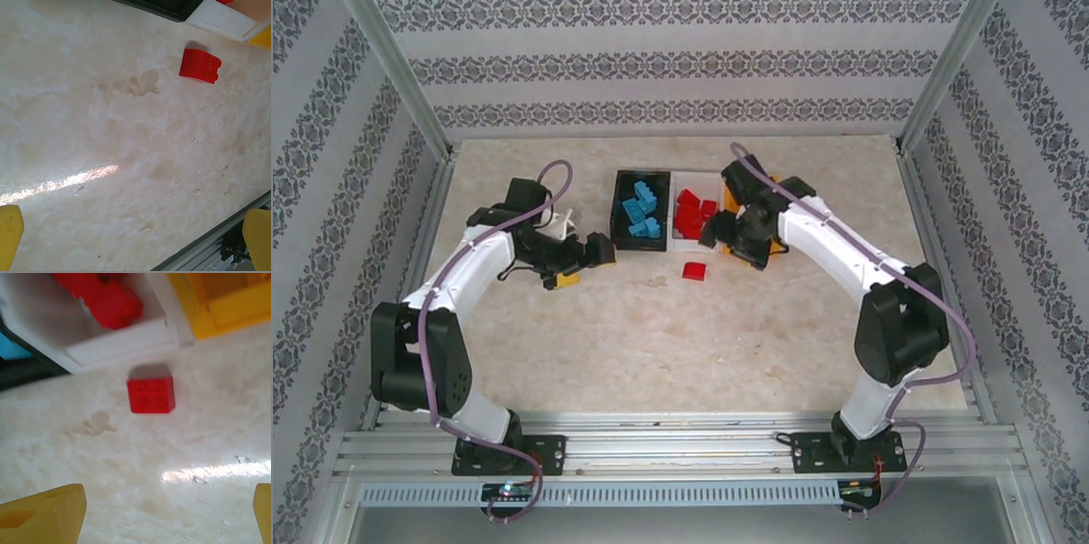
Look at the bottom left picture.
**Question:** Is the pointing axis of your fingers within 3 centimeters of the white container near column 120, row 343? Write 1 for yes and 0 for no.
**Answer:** 0

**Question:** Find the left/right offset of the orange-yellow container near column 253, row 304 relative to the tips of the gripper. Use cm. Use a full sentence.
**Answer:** Measured left/right from the fingertips, the orange-yellow container near column 253, row 304 sits 5.2 centimeters right.

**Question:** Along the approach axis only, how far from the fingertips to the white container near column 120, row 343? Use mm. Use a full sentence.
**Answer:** The remaining forward travel before the fingers are even with the white container near column 120, row 343 is 109 millimeters.

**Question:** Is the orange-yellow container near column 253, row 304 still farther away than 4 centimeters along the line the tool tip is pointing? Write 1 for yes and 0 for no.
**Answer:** 1

